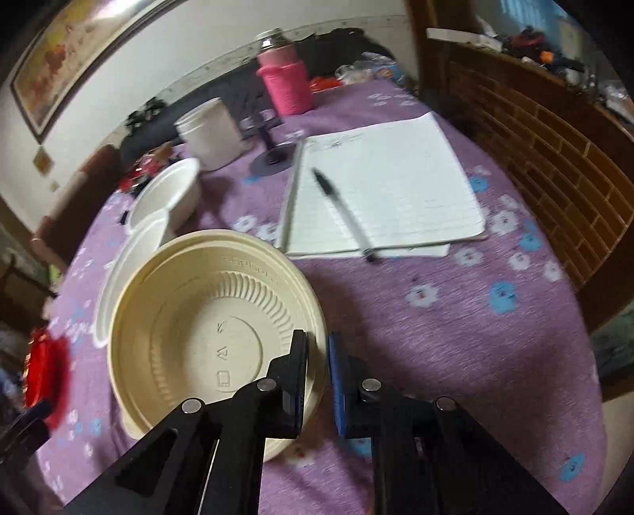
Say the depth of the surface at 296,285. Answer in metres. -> 0.132 meters
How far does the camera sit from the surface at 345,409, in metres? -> 0.068 meters
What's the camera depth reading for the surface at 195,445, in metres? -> 0.051 meters
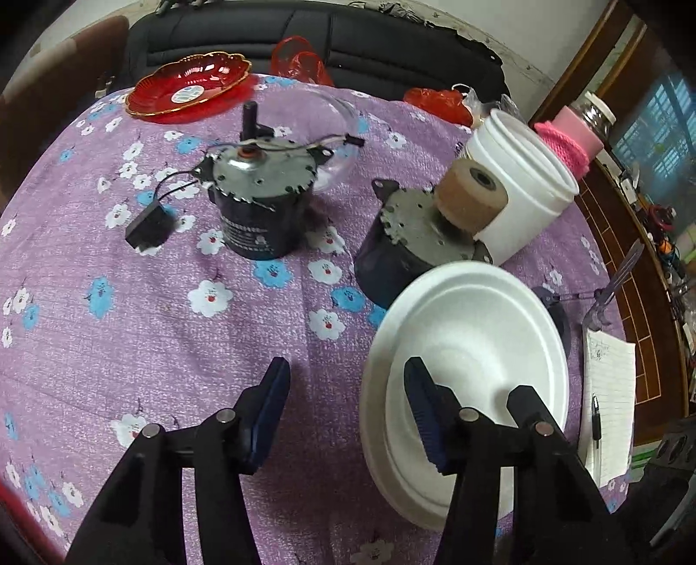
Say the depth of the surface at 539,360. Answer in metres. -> 0.127 meters
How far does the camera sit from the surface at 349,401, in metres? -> 0.133 meters
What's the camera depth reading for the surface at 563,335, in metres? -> 0.204 meters
